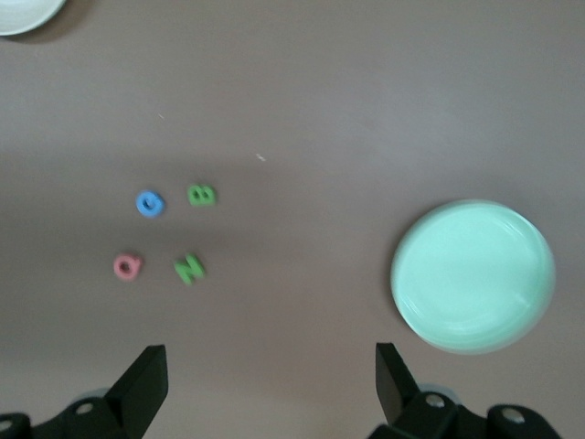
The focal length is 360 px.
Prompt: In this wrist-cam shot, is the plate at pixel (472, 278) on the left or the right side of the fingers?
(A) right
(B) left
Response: (A)

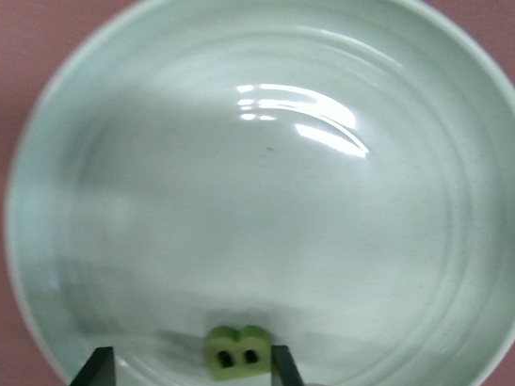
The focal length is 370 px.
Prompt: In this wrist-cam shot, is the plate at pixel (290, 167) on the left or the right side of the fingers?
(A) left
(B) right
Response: (B)

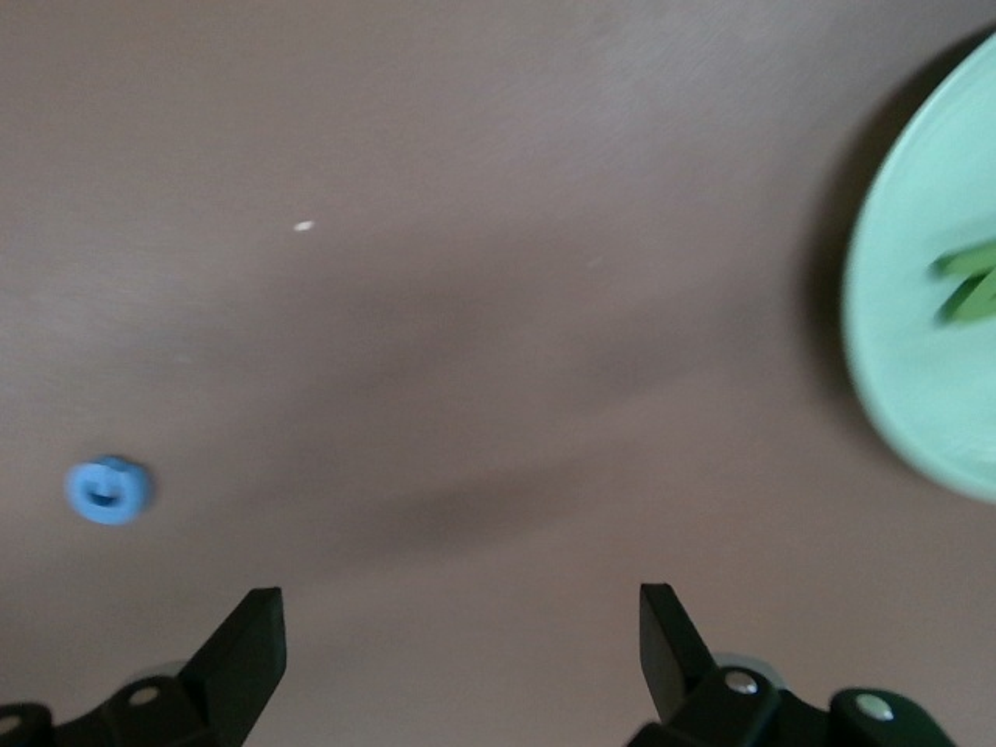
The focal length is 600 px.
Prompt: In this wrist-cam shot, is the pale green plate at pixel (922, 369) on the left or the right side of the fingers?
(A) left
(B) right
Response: (B)

